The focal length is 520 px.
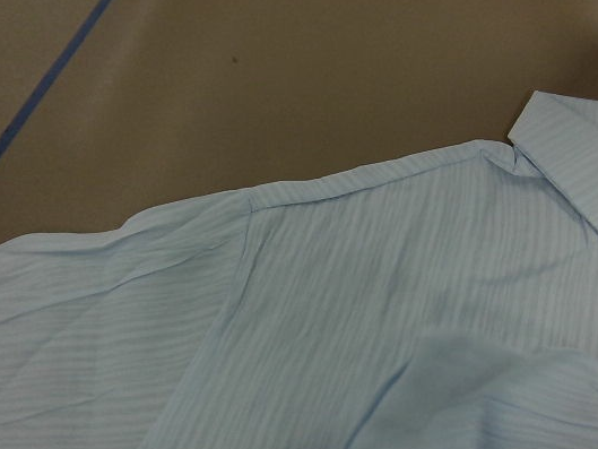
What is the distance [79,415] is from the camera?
0.865 ft

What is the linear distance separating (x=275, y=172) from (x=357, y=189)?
0.051 m

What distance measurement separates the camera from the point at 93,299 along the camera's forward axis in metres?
0.291

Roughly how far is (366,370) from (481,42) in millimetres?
223

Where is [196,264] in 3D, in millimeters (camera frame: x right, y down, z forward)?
(-57, 22, 292)

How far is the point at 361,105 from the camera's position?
1.066 ft

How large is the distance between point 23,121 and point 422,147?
0.260m

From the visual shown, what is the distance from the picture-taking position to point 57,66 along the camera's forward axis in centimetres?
37.3

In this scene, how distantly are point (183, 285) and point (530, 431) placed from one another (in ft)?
0.611

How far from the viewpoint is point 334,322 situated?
0.266 meters

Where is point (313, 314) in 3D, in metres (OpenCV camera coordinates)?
(0.008, 0.047, 0.269)

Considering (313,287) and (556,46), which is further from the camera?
(556,46)

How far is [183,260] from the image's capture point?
0.294m

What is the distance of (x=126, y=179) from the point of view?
1.062 ft

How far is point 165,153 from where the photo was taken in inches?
12.93

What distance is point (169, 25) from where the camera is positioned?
0.377 metres

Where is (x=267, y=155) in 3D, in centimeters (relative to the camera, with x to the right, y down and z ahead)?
(-1.9, -4.2, 31.8)

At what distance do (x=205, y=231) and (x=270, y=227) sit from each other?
3.8 centimetres

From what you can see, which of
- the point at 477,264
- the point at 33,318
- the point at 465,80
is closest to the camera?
the point at 477,264

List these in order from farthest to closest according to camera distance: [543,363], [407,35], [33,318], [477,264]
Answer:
1. [407,35]
2. [33,318]
3. [477,264]
4. [543,363]

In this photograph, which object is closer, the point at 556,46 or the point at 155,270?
the point at 155,270

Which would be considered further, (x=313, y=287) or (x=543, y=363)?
(x=313, y=287)

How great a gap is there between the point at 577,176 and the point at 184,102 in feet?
0.790
